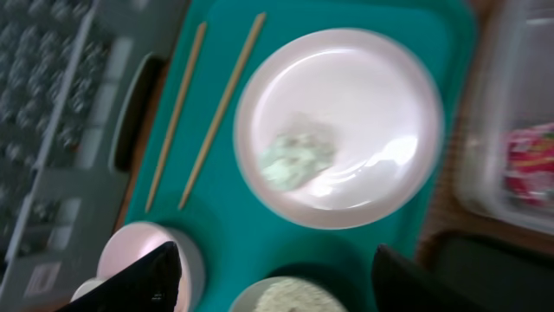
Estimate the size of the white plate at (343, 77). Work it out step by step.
True size ≈ 18.9 cm
Edge pixels: (235, 128), (441, 128)
Size in pixels = 441 − 235 = 206 px
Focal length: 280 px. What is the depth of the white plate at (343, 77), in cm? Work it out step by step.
Distance = focal length × true size ÷ size in pixels = 280 × 18.9 ÷ 206 = 25.7 cm
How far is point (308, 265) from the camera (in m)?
0.273
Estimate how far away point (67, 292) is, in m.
0.327
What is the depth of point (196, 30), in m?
0.347
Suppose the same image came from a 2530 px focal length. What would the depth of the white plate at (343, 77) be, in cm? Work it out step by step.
Distance = focal length × true size ÷ size in pixels = 2530 × 18.9 ÷ 206 = 232.1 cm
